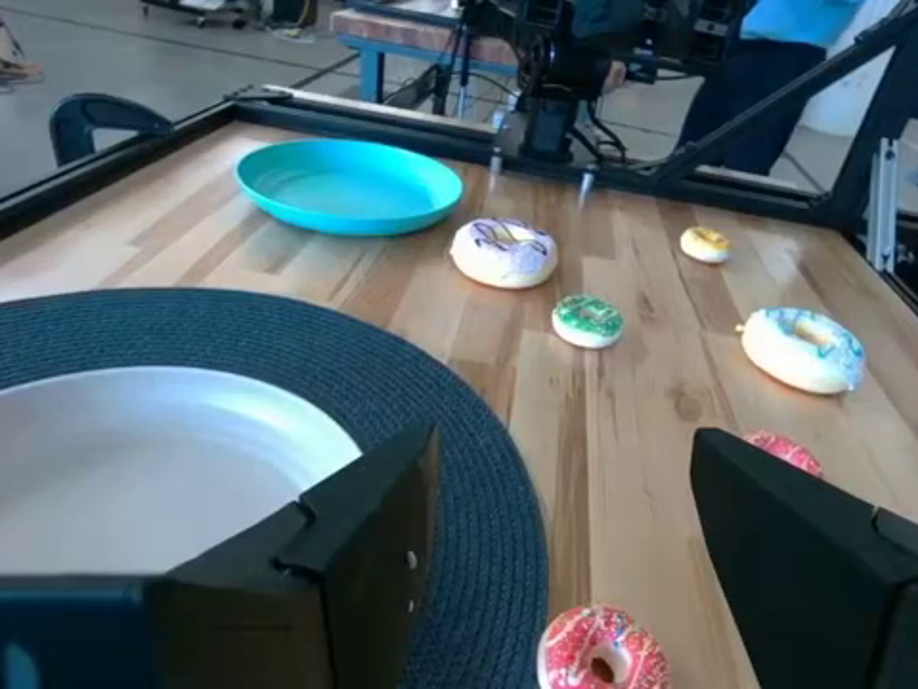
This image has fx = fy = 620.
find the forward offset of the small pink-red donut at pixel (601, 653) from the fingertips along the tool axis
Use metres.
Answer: 0.084 m
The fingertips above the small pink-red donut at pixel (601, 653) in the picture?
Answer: yes
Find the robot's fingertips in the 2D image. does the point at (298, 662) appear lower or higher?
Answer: lower
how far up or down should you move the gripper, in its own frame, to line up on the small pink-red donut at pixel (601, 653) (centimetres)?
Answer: 13.2 cm down
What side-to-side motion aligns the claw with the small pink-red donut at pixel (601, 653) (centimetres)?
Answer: 1.9 cm to the right
